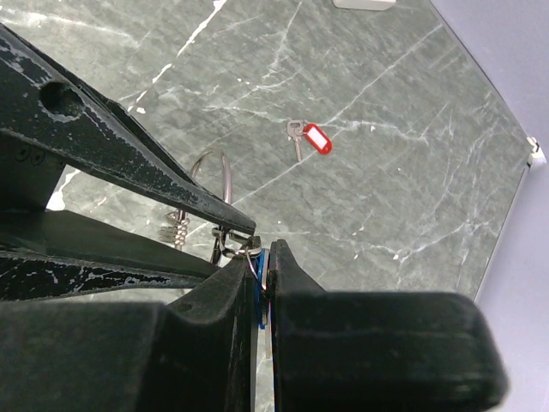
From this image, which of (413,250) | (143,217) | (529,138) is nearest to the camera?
(143,217)

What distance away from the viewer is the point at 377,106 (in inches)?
19.65

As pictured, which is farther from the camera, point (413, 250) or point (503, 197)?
point (503, 197)

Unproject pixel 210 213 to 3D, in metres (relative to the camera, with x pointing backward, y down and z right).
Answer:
(-0.121, 0.003, -0.025)

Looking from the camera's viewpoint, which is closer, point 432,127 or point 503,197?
point 432,127

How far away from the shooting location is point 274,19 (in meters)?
0.430

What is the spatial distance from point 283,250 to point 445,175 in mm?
519

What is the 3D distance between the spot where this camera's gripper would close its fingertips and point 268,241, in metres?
0.268

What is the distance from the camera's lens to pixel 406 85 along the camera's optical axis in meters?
0.528

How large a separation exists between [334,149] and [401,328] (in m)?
0.444

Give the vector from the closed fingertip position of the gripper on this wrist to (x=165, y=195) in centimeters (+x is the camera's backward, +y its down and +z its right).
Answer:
(4.5, -1.9, -3.3)

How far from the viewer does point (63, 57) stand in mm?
327

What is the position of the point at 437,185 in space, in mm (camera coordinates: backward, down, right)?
(-552, -29, 258)

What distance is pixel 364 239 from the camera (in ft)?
1.577

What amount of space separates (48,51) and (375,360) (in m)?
0.406

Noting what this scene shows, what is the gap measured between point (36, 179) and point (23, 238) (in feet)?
0.104

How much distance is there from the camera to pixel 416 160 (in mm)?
532

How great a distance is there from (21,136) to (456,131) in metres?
0.630

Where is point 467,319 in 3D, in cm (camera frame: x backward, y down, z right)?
(-3.4, 1.2, 1.9)

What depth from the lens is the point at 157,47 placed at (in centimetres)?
36.5

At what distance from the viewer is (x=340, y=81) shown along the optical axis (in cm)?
47.2

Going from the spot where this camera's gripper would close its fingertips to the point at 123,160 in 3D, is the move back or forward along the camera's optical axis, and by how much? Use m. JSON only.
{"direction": "back", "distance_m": 0.057}

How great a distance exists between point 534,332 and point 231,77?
0.602 metres

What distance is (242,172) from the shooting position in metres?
0.403

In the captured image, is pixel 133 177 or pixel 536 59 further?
pixel 536 59

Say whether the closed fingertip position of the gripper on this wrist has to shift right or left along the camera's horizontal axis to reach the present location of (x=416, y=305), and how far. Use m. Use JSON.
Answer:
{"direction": "right", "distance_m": 0.017}

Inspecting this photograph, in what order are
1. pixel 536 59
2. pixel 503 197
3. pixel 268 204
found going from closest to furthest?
pixel 268 204, pixel 536 59, pixel 503 197
